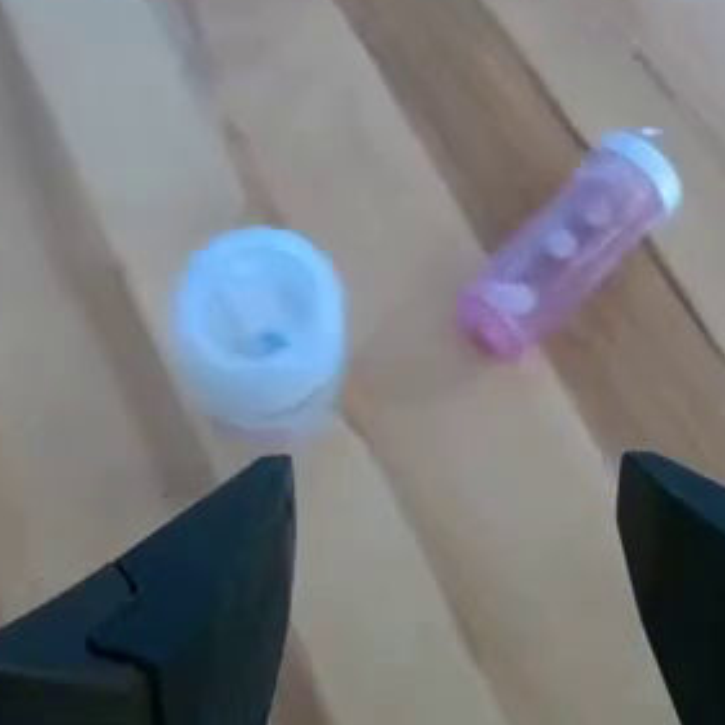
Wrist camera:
If this image were rotated 180 degrees, on which side of the white cap at pixel (261, 295) would the pink bottle at pixel (617, 199) be, left or right?
left
Using column numbers that increase to the right, is the column of the white cap at pixel (261, 295) the bigger number compared with the pink bottle at pixel (617, 199)?
no
